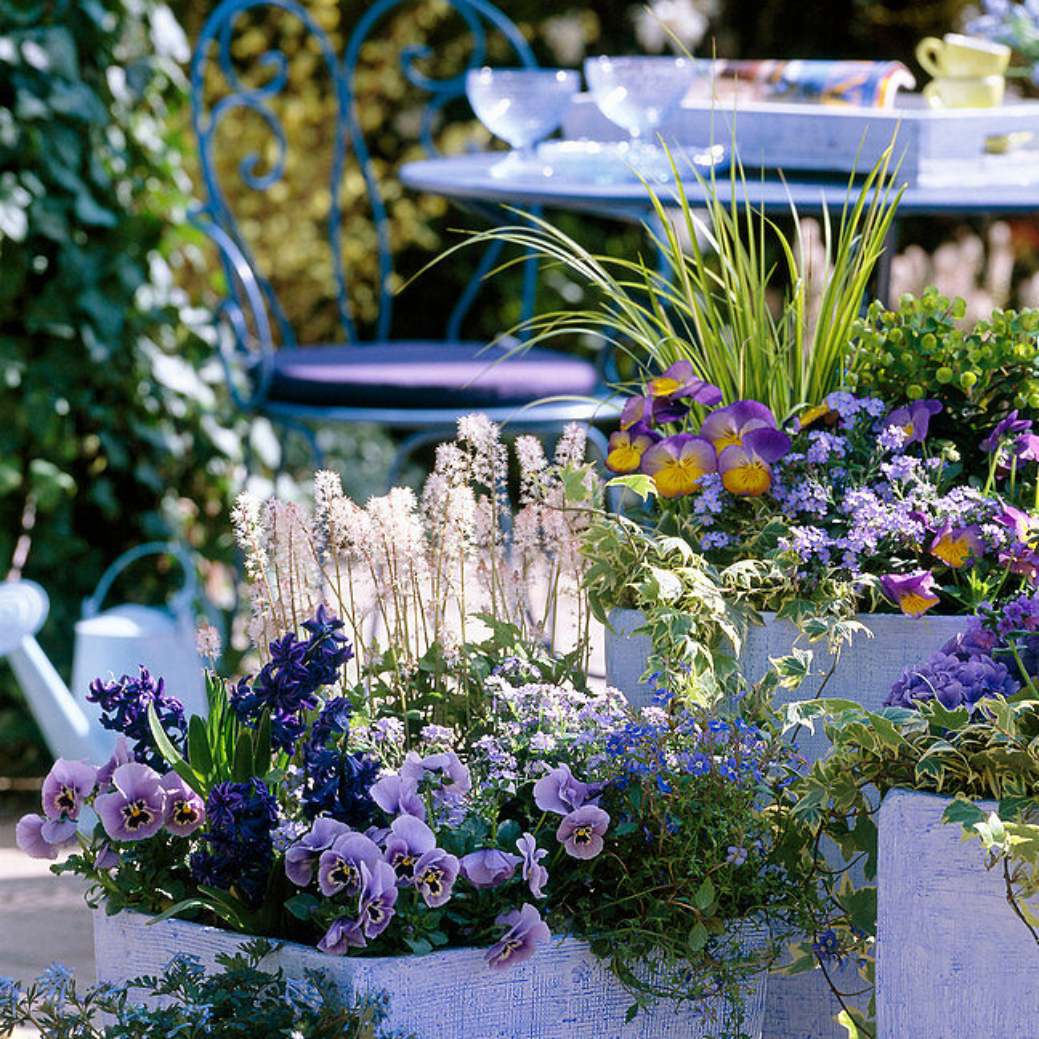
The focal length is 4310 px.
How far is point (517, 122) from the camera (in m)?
6.431
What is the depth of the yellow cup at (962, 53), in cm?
629.4
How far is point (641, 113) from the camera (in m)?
6.089
